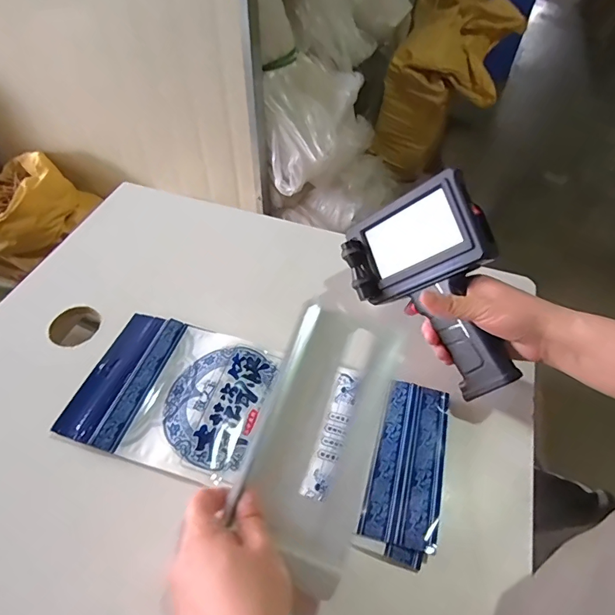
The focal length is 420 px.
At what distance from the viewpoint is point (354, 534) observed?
1.137 feet

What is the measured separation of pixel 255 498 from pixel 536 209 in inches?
68.99

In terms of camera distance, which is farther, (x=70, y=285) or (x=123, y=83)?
(x=123, y=83)

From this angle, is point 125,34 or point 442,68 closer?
point 125,34

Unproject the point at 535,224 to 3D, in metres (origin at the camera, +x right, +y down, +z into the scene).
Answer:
(0.917, -0.334, 1.696)

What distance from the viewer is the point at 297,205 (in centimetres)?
132.5

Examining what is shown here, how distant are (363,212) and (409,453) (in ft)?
3.279

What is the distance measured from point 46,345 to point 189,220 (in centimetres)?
24.6

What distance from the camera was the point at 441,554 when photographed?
37.1 centimetres

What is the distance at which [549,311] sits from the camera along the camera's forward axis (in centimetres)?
36.0

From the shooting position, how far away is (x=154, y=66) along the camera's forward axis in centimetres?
106.1

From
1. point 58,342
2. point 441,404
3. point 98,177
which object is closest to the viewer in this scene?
point 441,404

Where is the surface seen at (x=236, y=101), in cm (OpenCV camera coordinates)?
(-17.4, -50.6, 103.7)

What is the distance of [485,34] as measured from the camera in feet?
5.066

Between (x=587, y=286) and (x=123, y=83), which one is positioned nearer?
(x=123, y=83)

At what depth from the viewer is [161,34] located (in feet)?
3.295

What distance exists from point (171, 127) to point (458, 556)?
3.912 feet

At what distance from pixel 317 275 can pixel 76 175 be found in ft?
4.156

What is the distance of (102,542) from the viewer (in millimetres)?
365

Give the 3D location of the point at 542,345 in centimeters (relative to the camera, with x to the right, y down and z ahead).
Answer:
(20.7, 3.3, 37.3)

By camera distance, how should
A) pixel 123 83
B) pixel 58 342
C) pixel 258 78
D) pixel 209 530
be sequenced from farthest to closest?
1. pixel 123 83
2. pixel 258 78
3. pixel 58 342
4. pixel 209 530

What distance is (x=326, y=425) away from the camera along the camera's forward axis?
1.347ft

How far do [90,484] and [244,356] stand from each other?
18.3cm
